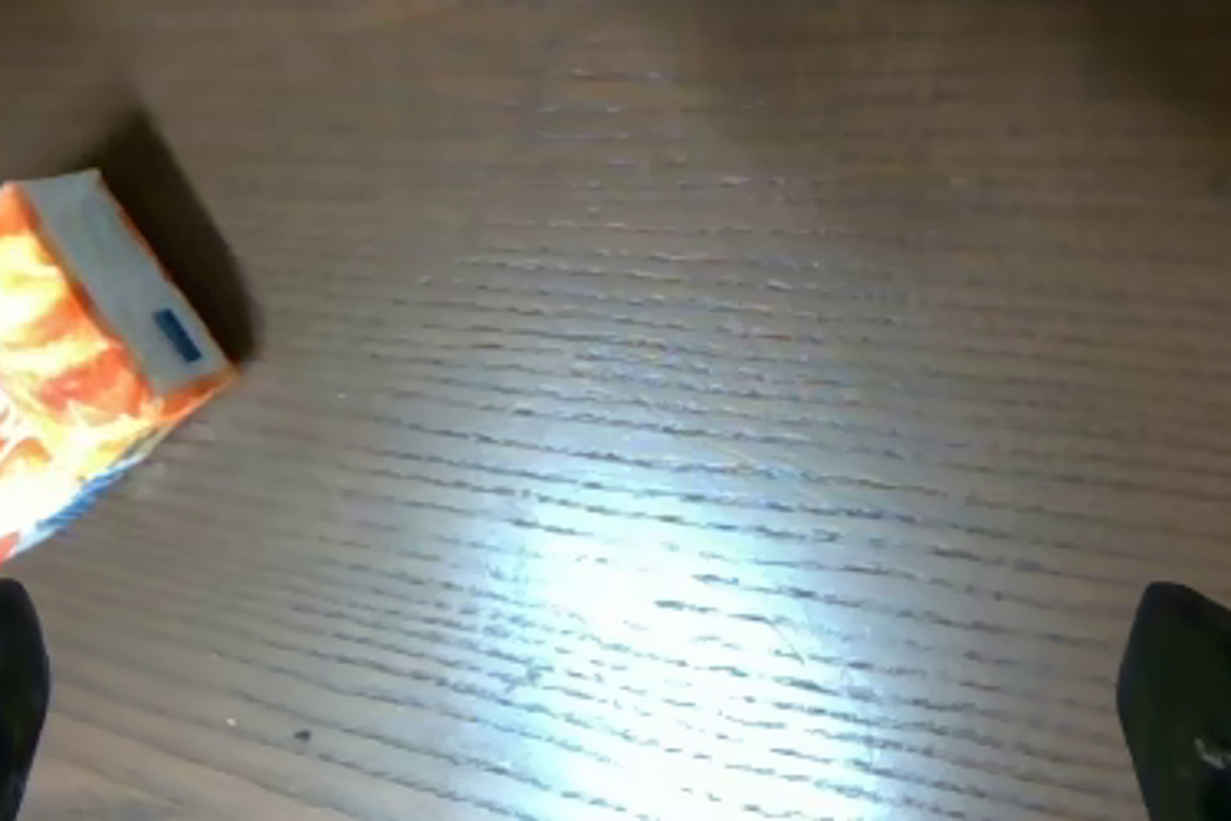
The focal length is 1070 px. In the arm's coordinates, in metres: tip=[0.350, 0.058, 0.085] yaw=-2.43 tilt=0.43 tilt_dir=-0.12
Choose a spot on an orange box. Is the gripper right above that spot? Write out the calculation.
Orange box: at (14, 376)
Going straight down, the gripper lands at: (739, 431)
Error right in the picture ≈ -0.128 m
Error up in the picture ≈ 0.008 m
Picture right, in the arm's axes = (cos(yaw), sin(yaw)) = (cos(-2.43), sin(-2.43)) = (-0.757, -0.653)
Picture up, in the arm's axes = (-sin(yaw), cos(yaw)) = (0.653, -0.757)
Move = error right · picture right + error up · picture up = -0.128 · (-0.757, -0.653) + 0.008 · (0.653, -0.757) = (0.102, 0.078) m
Target = tip + move = (0.350, 0.058) + (0.102, 0.078) = (0.452, 0.136) m
Length of the move = √(0.102² + 0.078²) = 0.128 m
Lined up (within 0.02 m)? 0.128 ≥ 0.02, so no
